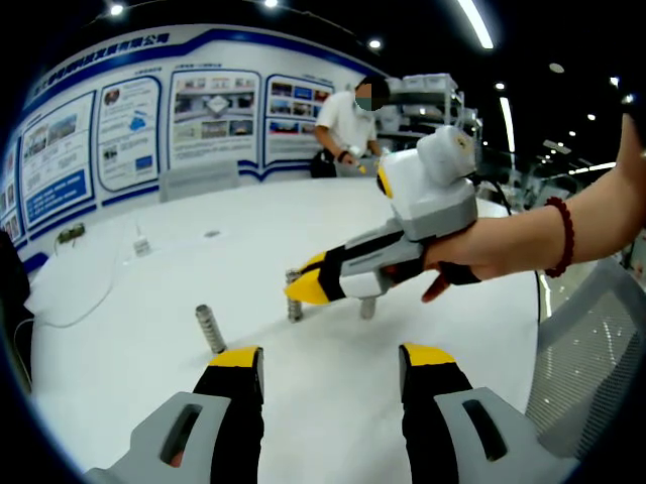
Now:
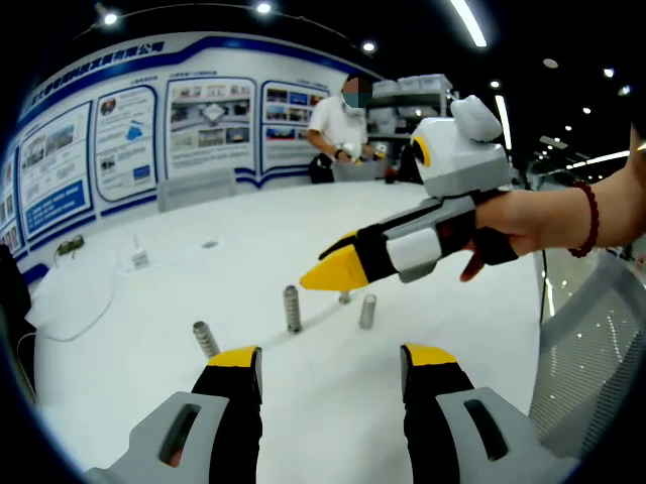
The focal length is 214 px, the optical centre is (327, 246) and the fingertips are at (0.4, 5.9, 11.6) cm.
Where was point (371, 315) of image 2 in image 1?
[372, 305]
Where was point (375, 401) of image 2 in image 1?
[375, 392]
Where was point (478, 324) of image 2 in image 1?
[476, 320]
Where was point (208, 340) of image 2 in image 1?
[210, 324]
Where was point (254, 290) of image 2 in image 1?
[256, 278]
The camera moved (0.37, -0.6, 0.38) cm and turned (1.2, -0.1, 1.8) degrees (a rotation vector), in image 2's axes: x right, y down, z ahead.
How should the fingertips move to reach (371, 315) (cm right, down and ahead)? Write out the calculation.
In image 1: (372, 305)
Lens distortion: small
With the camera's turn undone = (372, 305) rotated by (-1.2, 0.1, -1.8) degrees = (375, 308)
Shift in y = 308 − 315 = -7 px, too small to triangulate
Estimated depth ≈ 23.3 cm
Right of the camera ≈ 5.1 cm
Down from the camera ≈ 7.9 cm
Offset = (right, down, depth) − fingertips = (5.1, 7.9, 23.3) − (0.4, 5.9, 11.6) = (4.7, 2.0, 11.7) cm
Would closing now pinch that exact spot? no
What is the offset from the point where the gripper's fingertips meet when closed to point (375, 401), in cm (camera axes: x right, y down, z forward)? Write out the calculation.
In image 1: (375, 392)
Lens distortion: too large to triangulate
Estimated depth ≈ 14.3 cm
Right of the camera ≈ 4.1 cm
Down from the camera ≈ 13.1 cm
Offset = (right, down, depth) − fingertips = (4.1, 13.1, 14.3) − (0.4, 5.9, 11.6) = (3.7, 7.2, 2.7) cm
Would closing now pinch that exact spot? no
